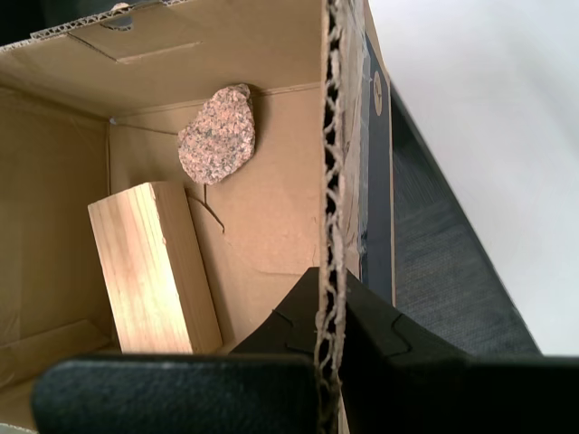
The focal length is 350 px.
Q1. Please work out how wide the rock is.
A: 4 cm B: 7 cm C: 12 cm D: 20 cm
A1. A

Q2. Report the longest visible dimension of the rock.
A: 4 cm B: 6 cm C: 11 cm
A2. B

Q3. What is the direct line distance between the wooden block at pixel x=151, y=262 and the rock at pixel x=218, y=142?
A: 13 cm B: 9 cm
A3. B

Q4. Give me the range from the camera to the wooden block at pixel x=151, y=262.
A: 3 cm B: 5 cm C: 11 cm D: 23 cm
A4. D

